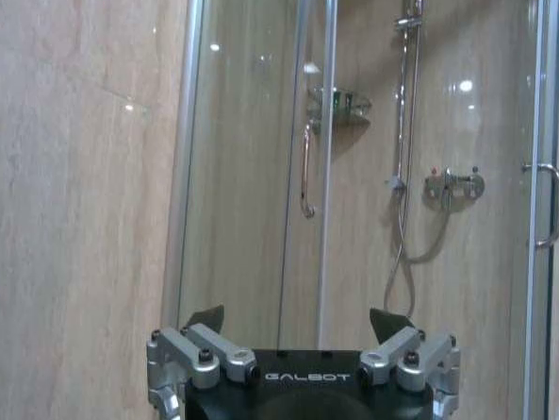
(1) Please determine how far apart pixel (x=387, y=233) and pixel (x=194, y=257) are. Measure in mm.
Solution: 862mm
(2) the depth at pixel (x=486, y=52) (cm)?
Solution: 116.7cm
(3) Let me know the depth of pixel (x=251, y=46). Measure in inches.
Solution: 31.0in
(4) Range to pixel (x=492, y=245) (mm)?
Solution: 1100mm
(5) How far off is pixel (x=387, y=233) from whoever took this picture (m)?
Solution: 1.330m
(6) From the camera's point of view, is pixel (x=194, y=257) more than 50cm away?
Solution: yes
